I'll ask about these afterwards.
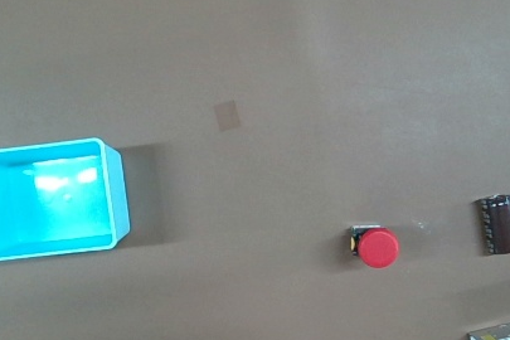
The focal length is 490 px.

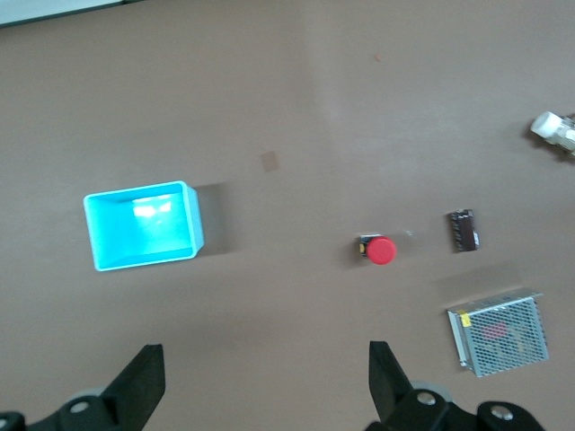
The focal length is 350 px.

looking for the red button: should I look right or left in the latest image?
right
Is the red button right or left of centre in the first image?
right
